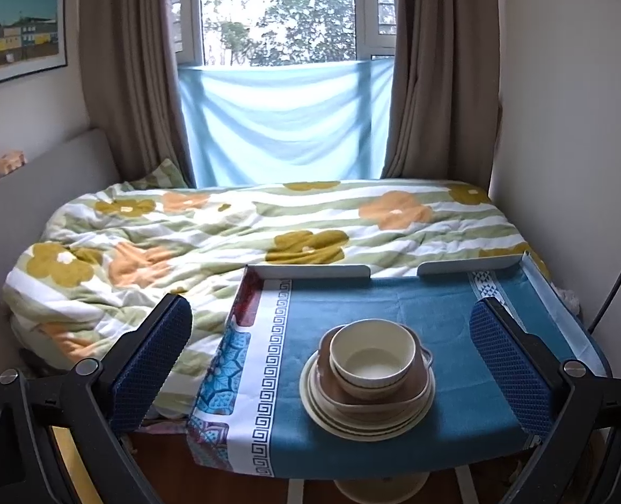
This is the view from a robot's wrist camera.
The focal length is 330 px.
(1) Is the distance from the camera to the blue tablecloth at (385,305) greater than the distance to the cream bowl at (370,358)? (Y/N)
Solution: Y.
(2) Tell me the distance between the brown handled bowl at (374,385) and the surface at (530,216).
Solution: 45.1 inches.
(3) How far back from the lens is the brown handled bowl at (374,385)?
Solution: 15.5 inches.
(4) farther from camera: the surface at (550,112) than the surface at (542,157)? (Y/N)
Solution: N.
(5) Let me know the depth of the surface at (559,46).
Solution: 26.3 inches.
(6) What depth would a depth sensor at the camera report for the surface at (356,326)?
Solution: 19.1 inches.
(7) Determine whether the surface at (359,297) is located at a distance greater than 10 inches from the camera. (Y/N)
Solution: Y.
